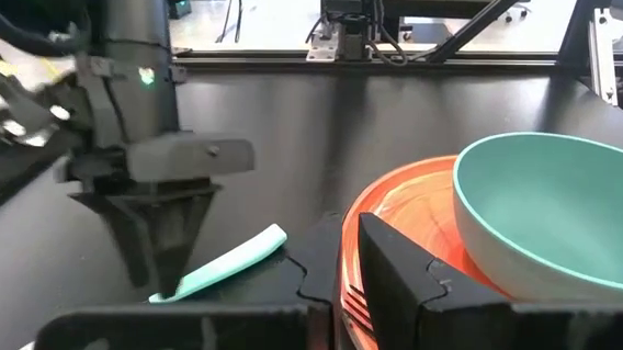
how far away is the spot at (54,255) from the camera in this shot
Use centimeters. Use a full sentence. From the lens, the spot at (54,255) is about 30.7 centimetres away.
quick q: the spot at (236,155) farther from cam than the spot at (474,21)? (yes/no) no
Who's closer to the camera, the spot at (169,181) or the spot at (82,232)? Use a full sentence. Between the spot at (169,181) and the spot at (82,232), the one more in the foreground is the spot at (169,181).
